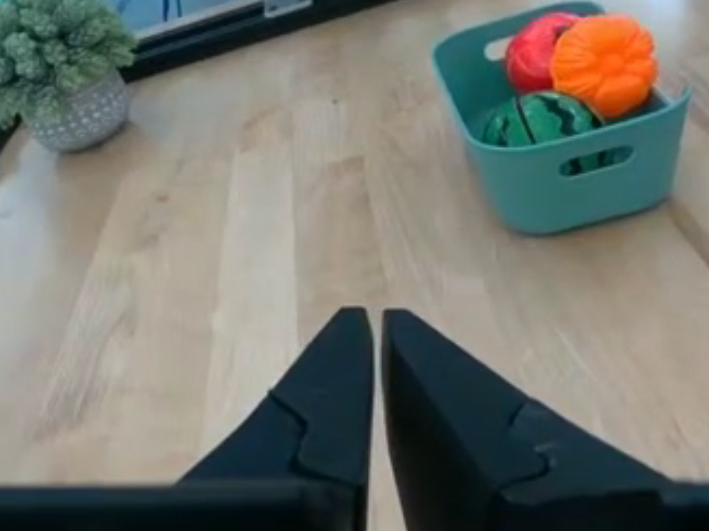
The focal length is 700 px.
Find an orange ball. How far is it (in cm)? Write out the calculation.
Pixel: (601, 61)
Edge pixels: (562, 34), (651, 88)
Size in the image = sqrt((651 - 562)**2 + (88 - 34)**2) = 104 px
True size ~ 5.2 cm
Distance = focal length * true size / size in the image = 700 * 5.2 / 104 = 35.0 cm
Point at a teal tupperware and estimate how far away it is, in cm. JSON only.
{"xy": [543, 202], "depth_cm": 31.8}
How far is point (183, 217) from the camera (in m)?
0.477
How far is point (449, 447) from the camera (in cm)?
7.1
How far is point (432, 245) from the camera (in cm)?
37.1
